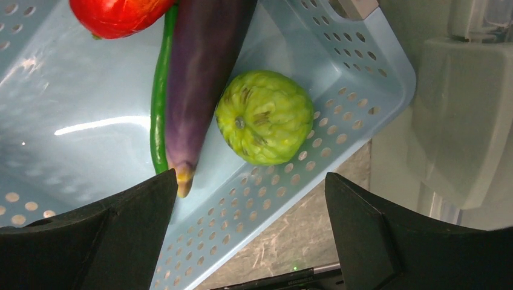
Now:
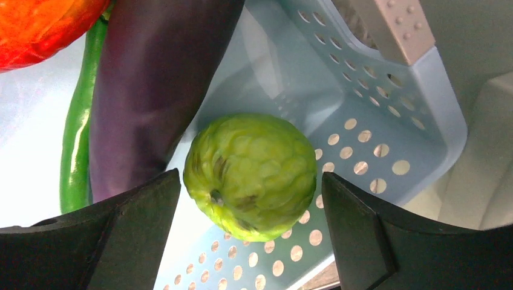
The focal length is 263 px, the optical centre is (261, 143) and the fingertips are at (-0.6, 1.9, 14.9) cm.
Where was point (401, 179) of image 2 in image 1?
[374, 117]
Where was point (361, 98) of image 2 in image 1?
[349, 70]
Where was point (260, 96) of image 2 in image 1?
[277, 69]
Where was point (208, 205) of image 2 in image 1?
[232, 129]
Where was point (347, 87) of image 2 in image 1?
[340, 64]
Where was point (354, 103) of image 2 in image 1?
[346, 76]
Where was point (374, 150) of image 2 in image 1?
[357, 103]
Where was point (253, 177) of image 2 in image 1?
[268, 99]
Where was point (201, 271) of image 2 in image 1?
[231, 200]
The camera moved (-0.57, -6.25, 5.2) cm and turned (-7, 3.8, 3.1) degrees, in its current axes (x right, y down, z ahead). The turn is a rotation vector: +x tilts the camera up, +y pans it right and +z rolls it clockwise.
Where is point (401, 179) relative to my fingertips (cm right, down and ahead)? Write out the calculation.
Same point in image 1: (374, 117)
Lens distortion: small
Corrected for the turn = (374, 117) rotated by (7, -3.8, -3.1) degrees = (354, 79)
Disparity in y = 79 − 179 = -100 px
Pixels from centre = 79 − 143 = -64 px
Depth = (focal length × move down − pixels from centre × move ahead) ÷ disparity = (263 × (-6.25) − (-64) × 5.2) ÷ (-100) = (-1643.75 − (-332.8)) ÷ (-100) = -1310.95 ÷ (-100) = 13.1 cm
Right of the camera = (x − centre x) × depth ÷ focal length = (401 − 261) × 13.1 ÷ 263 = 7.0 cm
Down from the camera = (y − centre y) × depth ÷ focal length = (179 − 143) × 13.1 ÷ 263 = 1.8 cm
Offset = (right, down, depth) − fingertips = (7.0, 1.8, 13.1) − (-0.6, 1.9, 14.9) = (7.6, -0.1, -1.8) cm
Would the fingertips close on that exact spot? no
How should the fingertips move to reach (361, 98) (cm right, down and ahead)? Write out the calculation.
Same point in image 1: (349, 70)
Lens distortion: small
Corrected for the turn = (349, 70) rotated by (7, -3.8, -3.1) degrees = (328, 31)
Disparity in y = 31 − 98 = -67 px
Pixels from centre = 31 − 143 = -112 px
Depth = (focal length × move down − pixels from centre × move ahead) ÷ disparity = (263 × (-6.25) − (-112) × 5.2) ÷ (-67) = (-1643.75 − (-582.4)) ÷ (-67) = -1061.35 ÷ (-67) = 15.8 cm
Right of the camera = (x − centre x) × depth ÷ focal length = (361 − 261) × 15.8 ÷ 263 = 6.0 cm
Down from the camera = (y − centre y) × depth ÷ focal length = (98 − 143) × 15.8 ÷ 263 = -2.7 cm
Offset = (right, down, depth) − fingertips = (6.0, -2.7, 15.8) − (-0.6, 1.9, 14.9) = (6.6, -4.6, 0.9) cm
Would the fingertips close on that exact spot? no
